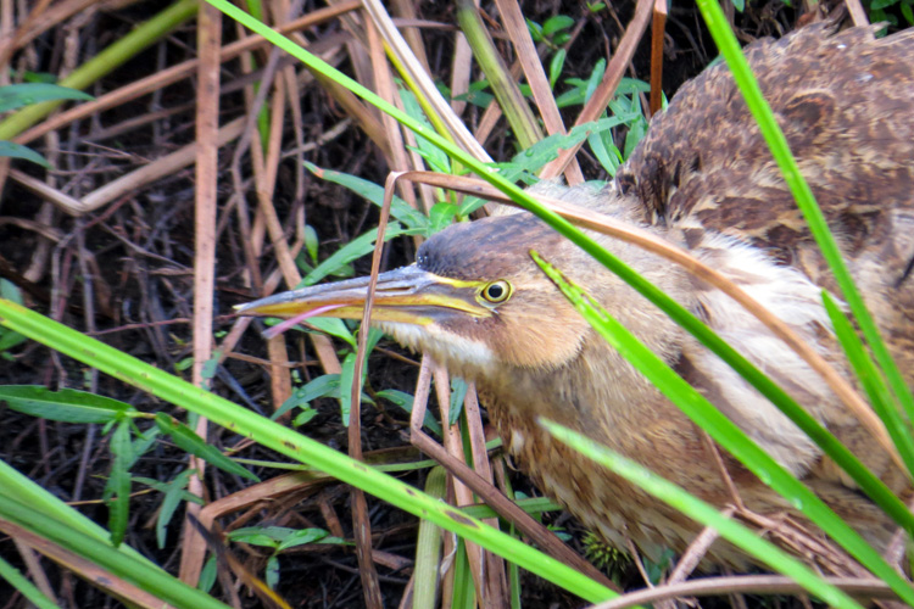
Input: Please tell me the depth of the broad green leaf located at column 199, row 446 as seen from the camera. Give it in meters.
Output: ~0.38 metres
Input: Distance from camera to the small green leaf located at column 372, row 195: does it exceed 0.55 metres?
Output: no
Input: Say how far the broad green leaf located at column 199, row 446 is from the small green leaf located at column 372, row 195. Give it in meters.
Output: ~0.10 metres
